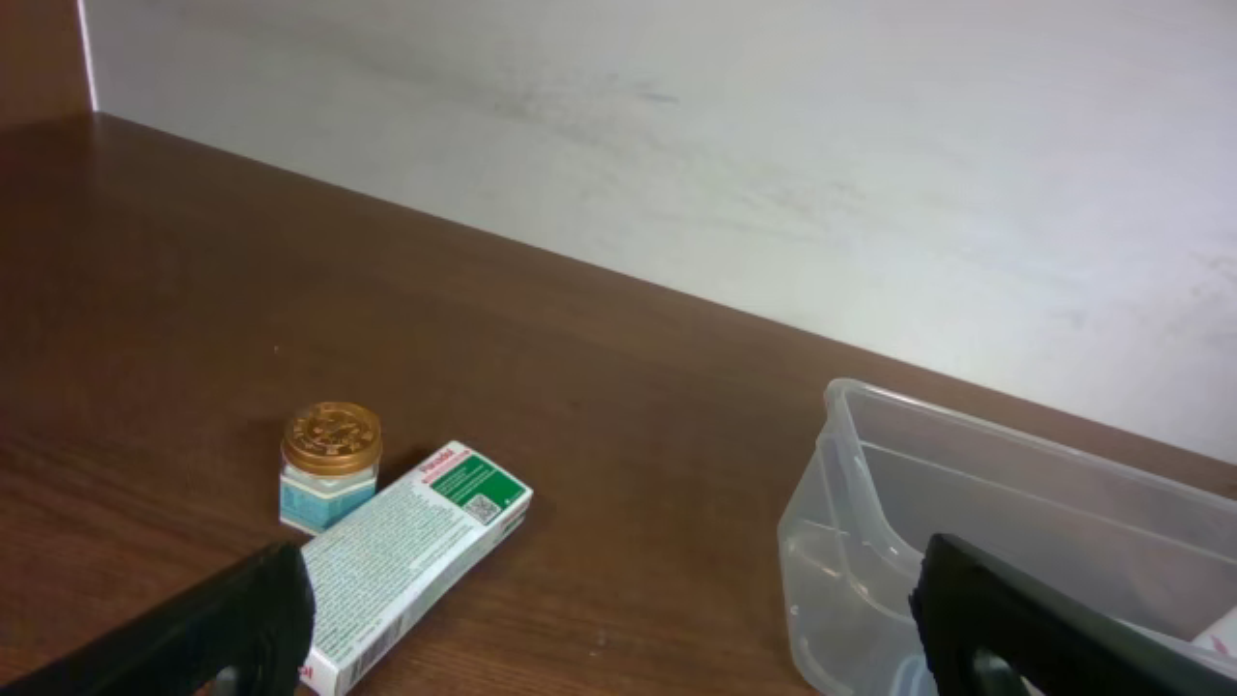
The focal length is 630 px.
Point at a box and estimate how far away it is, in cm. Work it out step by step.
Position in the image: (389, 559)
Endpoints: (350, 516), (433, 602)
Size in pixels = sqrt((433 - 350)**2 + (602 - 516)**2) = 120 px
Real size ~ 5.0 cm
Depth = focal length * real size / size in pixels = 630 * 5.0 / 120 = 26.2 cm
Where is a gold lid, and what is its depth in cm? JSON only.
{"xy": [333, 434], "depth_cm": 26.7}
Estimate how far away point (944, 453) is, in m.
0.332
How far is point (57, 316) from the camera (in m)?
0.356
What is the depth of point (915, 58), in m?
0.525
